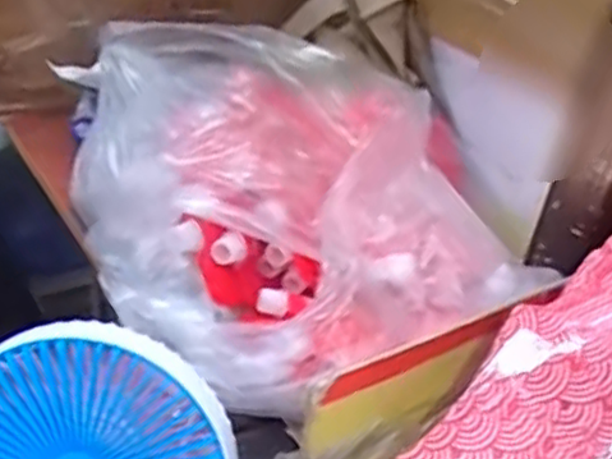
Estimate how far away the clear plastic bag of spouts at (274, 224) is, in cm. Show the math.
Edges: (117, 23), (362, 362)
Actual span: about 32.5 cm
Span in pixels = sqrt((362 - 117)^2 + (362 - 23)^2) = 418 px
Focal length: about 800 px
Distance = focal length * actual span / span in pixels = 800 * 32.5 / 418 = 62.2 cm
